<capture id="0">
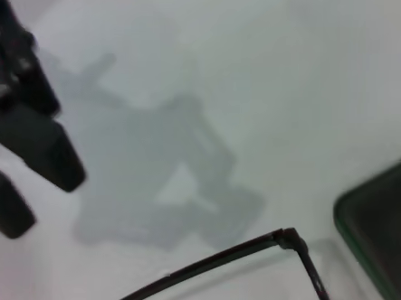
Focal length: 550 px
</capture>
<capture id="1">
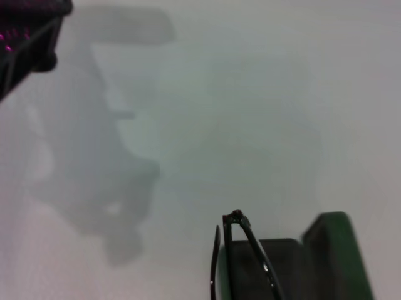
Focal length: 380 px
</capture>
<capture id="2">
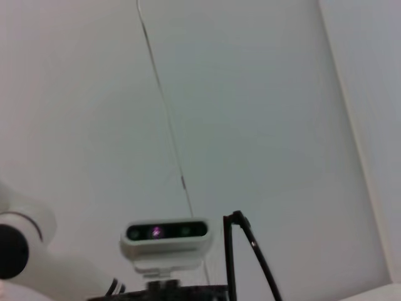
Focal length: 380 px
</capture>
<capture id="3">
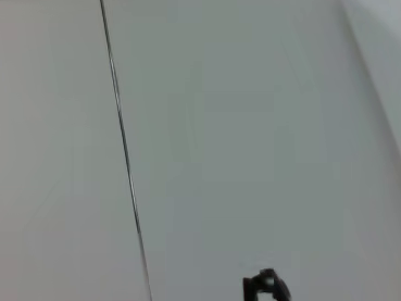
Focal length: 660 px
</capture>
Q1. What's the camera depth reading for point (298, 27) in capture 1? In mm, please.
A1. 388

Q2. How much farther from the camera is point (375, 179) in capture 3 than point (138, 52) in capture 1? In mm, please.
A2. 642

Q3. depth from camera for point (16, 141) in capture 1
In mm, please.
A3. 265

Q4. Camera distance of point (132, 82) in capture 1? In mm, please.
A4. 313

